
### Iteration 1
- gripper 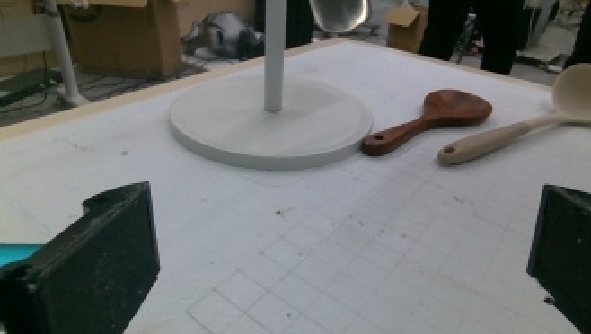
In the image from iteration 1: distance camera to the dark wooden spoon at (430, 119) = 41.1 cm
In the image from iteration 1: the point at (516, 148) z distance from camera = 39.6 cm

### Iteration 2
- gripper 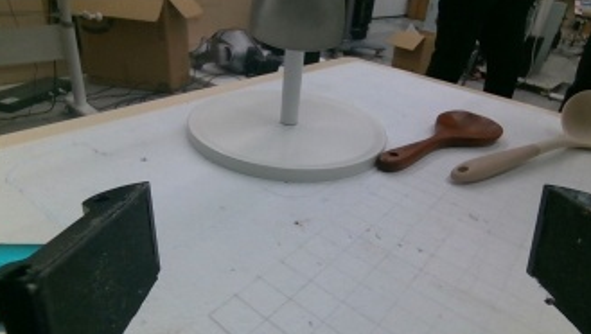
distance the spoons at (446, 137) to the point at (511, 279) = 20.2 cm
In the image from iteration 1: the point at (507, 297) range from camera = 22.5 cm
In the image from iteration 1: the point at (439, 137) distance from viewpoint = 40.6 cm

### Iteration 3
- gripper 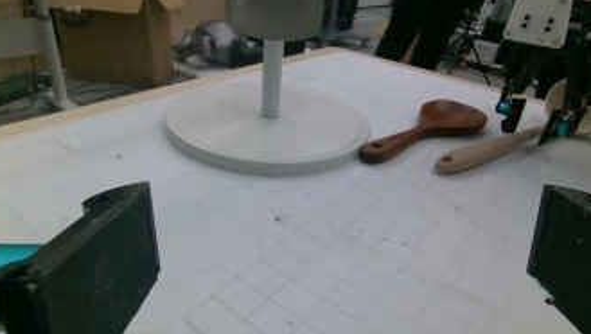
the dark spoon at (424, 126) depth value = 41.5 cm
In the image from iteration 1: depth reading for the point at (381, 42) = 341.4 cm

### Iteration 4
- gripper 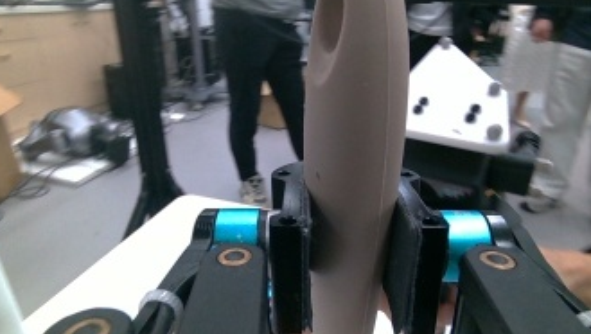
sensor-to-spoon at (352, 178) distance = 8.8 cm
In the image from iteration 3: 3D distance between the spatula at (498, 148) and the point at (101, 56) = 225.8 cm

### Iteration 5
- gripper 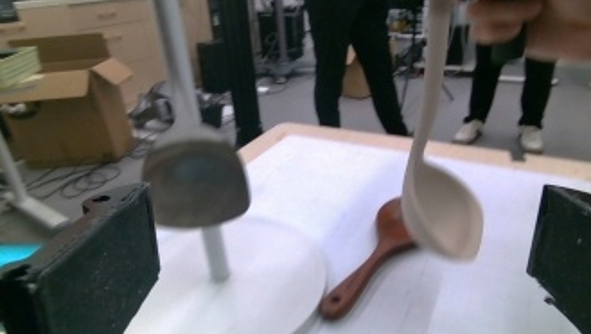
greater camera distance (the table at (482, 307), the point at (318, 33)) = The point at (318, 33)
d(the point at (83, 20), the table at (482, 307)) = 274.9 cm
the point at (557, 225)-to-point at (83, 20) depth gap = 235.2 cm
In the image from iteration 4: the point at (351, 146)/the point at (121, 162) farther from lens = The point at (121, 162)
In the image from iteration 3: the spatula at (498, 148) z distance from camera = 38.8 cm
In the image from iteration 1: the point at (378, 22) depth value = 404.9 cm
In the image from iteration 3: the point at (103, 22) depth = 205.4 cm
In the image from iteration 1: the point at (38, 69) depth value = 213.5 cm
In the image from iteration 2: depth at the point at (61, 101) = 202.0 cm
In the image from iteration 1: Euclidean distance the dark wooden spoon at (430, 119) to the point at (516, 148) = 9.2 cm
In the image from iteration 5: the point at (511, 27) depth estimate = 27.7 cm
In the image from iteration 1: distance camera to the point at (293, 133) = 36.6 cm
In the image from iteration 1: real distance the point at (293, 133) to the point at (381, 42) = 331.5 cm
